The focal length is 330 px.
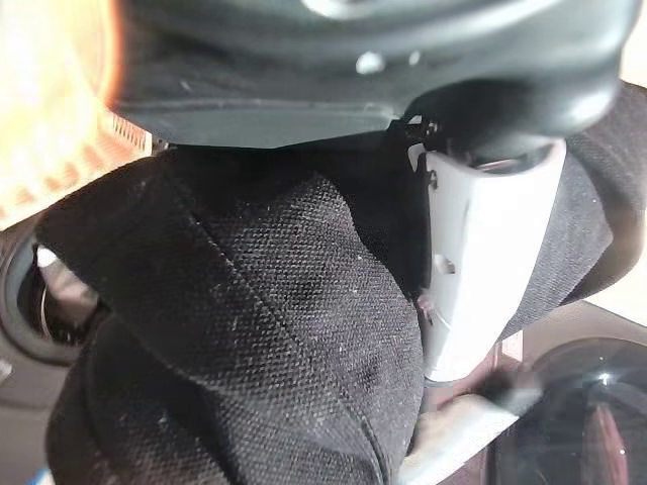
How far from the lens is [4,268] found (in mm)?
418
